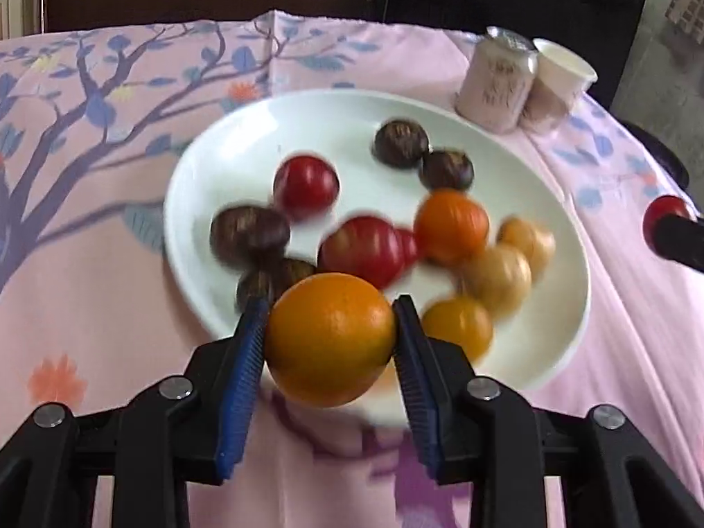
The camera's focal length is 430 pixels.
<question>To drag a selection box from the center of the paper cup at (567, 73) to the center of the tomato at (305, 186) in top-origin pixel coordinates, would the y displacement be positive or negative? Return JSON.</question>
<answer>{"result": "positive"}</answer>
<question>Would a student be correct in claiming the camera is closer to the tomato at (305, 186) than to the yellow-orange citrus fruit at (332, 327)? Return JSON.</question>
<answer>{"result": "no"}</answer>
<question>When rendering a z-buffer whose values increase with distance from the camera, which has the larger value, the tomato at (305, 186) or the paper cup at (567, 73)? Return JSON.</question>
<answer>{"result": "the paper cup"}</answer>
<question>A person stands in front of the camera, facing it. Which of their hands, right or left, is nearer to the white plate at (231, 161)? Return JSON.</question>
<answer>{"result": "right"}</answer>
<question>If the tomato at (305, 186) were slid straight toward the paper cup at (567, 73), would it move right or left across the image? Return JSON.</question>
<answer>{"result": "right"}</answer>
